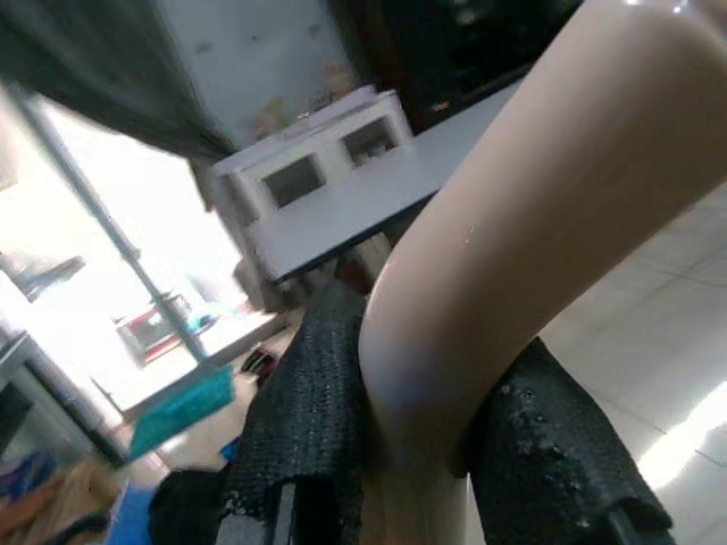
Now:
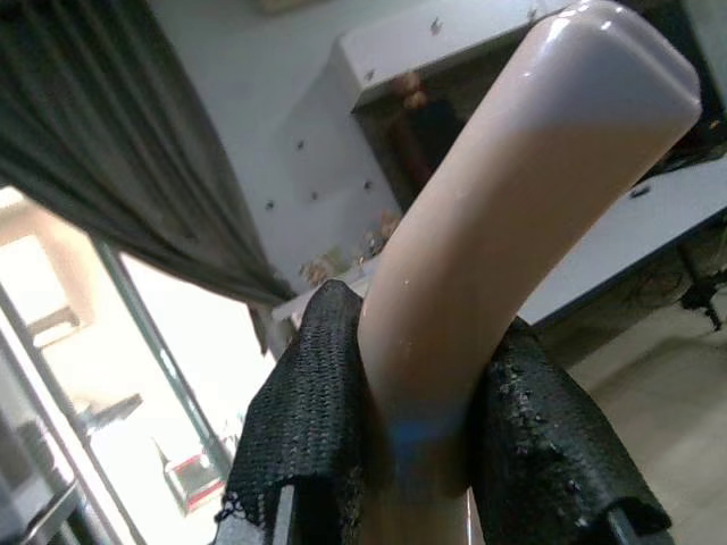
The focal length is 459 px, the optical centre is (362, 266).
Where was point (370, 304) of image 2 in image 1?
on the gripper
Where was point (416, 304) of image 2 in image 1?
moved
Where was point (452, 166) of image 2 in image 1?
on the gripper
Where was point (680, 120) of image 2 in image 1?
on the gripper
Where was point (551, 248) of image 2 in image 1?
on the gripper
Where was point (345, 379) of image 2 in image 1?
on the gripper
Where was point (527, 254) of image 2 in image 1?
on the gripper
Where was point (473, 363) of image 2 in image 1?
on the gripper
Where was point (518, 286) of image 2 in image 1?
on the gripper
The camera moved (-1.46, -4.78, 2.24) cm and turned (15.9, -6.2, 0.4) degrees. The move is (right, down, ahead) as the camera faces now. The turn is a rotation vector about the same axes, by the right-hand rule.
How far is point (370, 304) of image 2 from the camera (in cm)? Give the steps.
In image 1: it moves with the camera, so can't triangulate
Estimated depth ~ 7.0 cm
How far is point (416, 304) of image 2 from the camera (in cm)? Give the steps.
In image 1: it moved, so can't triangulate
Estimated depth ~ 6.4 cm
